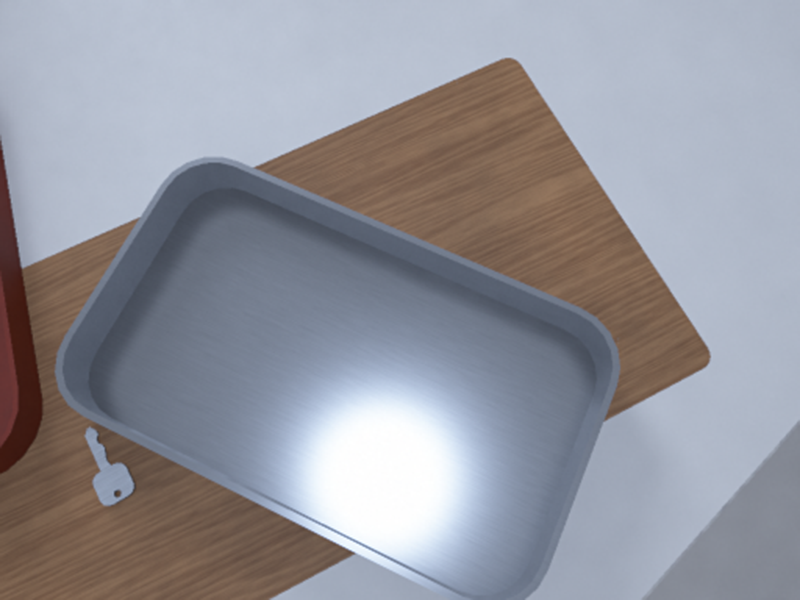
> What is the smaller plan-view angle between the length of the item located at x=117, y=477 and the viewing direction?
30°
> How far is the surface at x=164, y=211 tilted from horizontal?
90°
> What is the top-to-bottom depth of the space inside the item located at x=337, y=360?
3.0 centimeters
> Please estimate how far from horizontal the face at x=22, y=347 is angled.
90°
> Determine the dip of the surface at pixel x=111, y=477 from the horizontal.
1°
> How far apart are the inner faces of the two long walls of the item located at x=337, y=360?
14.8 centimeters
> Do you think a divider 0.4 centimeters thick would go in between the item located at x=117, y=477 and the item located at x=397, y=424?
Yes
